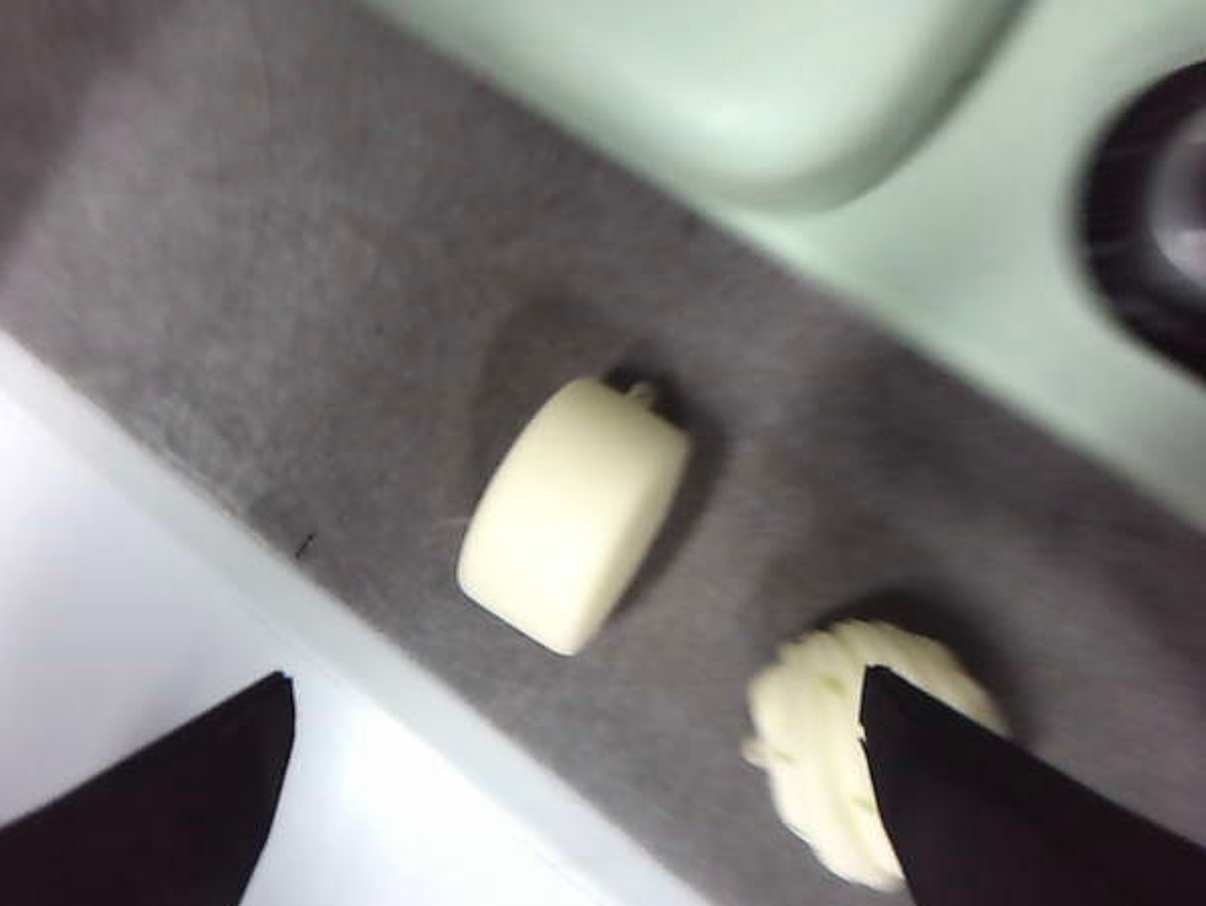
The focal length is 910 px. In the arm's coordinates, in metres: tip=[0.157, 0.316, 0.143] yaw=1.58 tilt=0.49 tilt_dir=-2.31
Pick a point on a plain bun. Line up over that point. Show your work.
Plain bun: at (573, 513)
Spot straight below the gripper: (743, 583)
Offset right in the picture ≈ -0.030 m
Offset up in the picture ≈ 0.019 m
Picture right, in the arm's axes = (cos(yaw), sin(yaw)) = (cos(1.58), sin(1.58)) = (-0.009, 1.000)
Picture up, in the arm's axes = (-sin(yaw), cos(yaw)) = (-1.000, -0.009)
Move = offset right * picture right + offset up * picture up = -0.030 * (-0.009, 1.000) + 0.019 * (-1.000, -0.009) = (-0.019, -0.030) m
Goal = tip + move = (0.157, 0.316) + (-0.019, -0.030) = (0.138, 0.286) m
Distance to move = sqrt((-0.019)^2 + (-0.030)^2) = 0.036 m
Already lined up (within 0.02 m)? 0.036 >= 0.02, so no
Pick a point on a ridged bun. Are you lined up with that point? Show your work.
Ridged bun: at (833, 749)
Spot straight below the gripper: (743, 583)
Offset right in the picture ≈ 0.025 m
Offset up in the picture ≈ -0.031 m
Picture right, in the arm's axes = (cos(yaw), sin(yaw)) = (cos(1.58), sin(1.58)) = (-0.009, 1.000)
Picture up, in the arm's axes = (-sin(yaw), cos(yaw)) = (-1.000, -0.009)
Move = offset right * picture right + offset up * picture up = 0.025 * (-0.009, 1.000) + (-0.031) * (-1.000, -0.009) = (0.031, 0.025) m
Goal = tip + move = (0.157, 0.316) + (0.031, 0.025) = (0.188, 0.341) m
Distance to move = sqrt(0.031^2 + 0.025^2) = 0.040 m
Lined up (within 0.02 m)? 0.040 >= 0.02, so no
